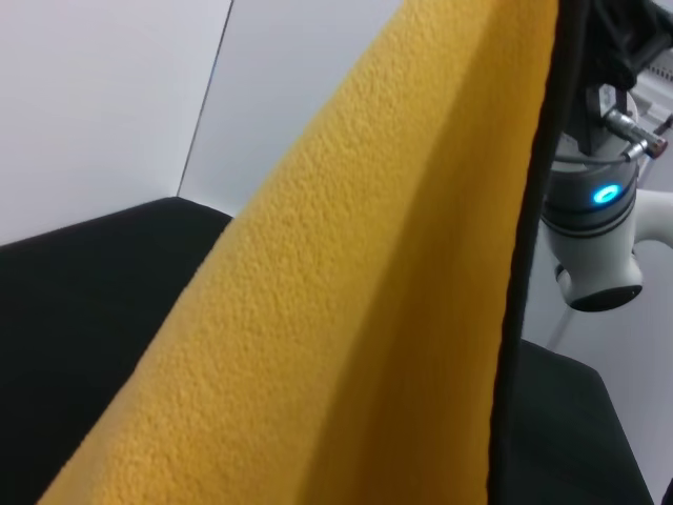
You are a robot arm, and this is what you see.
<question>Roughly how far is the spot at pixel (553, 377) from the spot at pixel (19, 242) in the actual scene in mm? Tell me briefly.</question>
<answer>565 mm</answer>
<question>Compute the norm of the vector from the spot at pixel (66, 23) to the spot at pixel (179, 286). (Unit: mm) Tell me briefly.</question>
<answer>Close to 244 mm.</answer>
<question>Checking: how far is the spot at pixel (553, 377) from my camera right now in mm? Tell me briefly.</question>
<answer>Depth: 722 mm.</answer>
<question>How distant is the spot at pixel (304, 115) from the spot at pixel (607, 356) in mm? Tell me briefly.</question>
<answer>About 621 mm apart.</answer>
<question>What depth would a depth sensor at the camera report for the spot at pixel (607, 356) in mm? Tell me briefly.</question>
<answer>Somewhere near 1029 mm.</answer>
